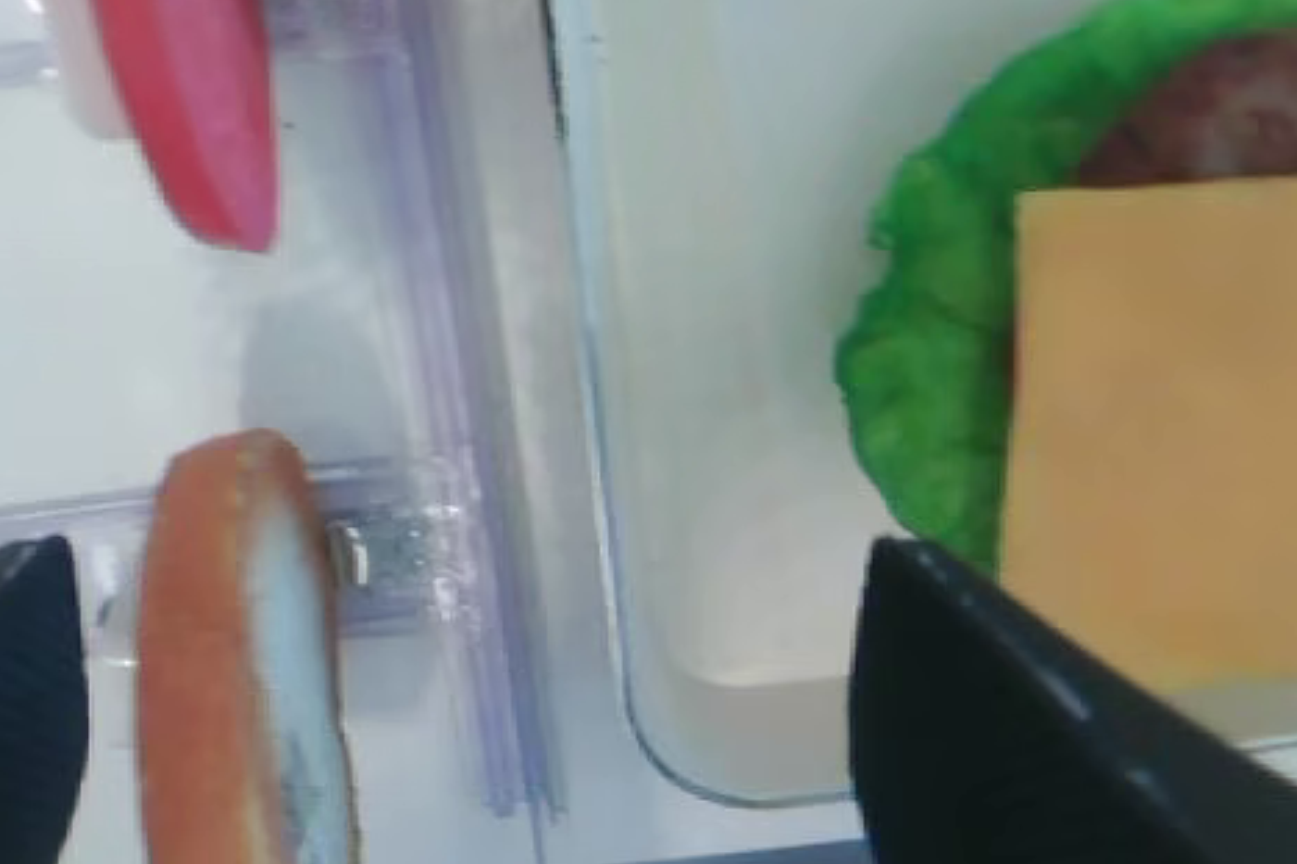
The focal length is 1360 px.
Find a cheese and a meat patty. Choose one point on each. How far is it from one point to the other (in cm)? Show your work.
Cheese: pixel (1176, 451), depth: about 20.9 cm
Meat patty: pixel (1251, 104), depth: about 20.1 cm
Difference in the image plane: about 5.2 cm
Depth difference = 20.9 - 20.1 = 0.8 cm
Distance = sqrt(difference in the image plane^2 + depth difference^2) = sqrt(5.2^2 + 0.8^2) = 5.3 cm
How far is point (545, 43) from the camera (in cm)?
23.7
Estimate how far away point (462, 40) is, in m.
0.236
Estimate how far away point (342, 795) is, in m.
0.227
